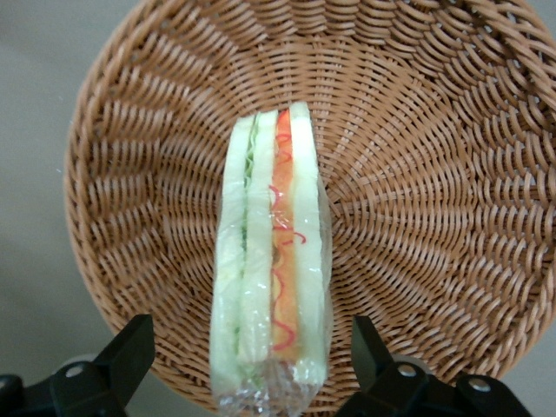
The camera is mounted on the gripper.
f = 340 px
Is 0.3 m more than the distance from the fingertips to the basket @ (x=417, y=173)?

Yes.

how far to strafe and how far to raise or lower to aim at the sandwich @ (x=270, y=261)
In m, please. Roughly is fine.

Go 0.01 m to the right and 0.03 m up.

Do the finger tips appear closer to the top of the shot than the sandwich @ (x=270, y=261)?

No.

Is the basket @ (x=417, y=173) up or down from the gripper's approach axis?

To aim directly at the basket @ (x=417, y=173), the end effector must shift, in its own frame, up.

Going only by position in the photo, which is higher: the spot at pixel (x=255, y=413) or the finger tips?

In the photo, the finger tips appear higher than the spot at pixel (x=255, y=413).

